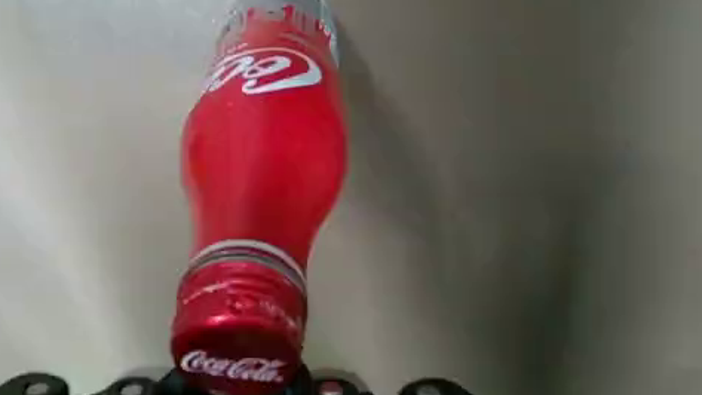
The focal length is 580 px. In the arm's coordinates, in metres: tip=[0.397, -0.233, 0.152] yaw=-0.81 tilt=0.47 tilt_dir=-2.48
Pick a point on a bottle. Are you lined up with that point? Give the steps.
Bottle: at (264, 128)
Going straight down, the gripper lands at: (290, 82)
Offset right in the picture ≈ 0.001 m
Offset up in the picture ≈ 0.050 m (measured parallel to the ground, though from here the point appears below the landing spot)
Picture right, in the arm's axes = (cos(yaw), sin(yaw)) = (cos(-0.81), sin(-0.81)) = (0.689, -0.724)
Picture up, in the arm's axes = (-sin(yaw), cos(yaw)) = (0.724, 0.689)
Move = offset right × picture right + offset up × picture up = 0.001 × (0.689, -0.724) + 0.050 × (0.724, 0.689) = (0.037, 0.034) m
Target = tip + move = (0.397, -0.233) + (0.037, 0.034) = (0.434, -0.199) m
Length of the move = √(0.037² + 0.034²) = 0.050 m
Lined up (within 0.02 m)? 0.050 ≥ 0.02, so no
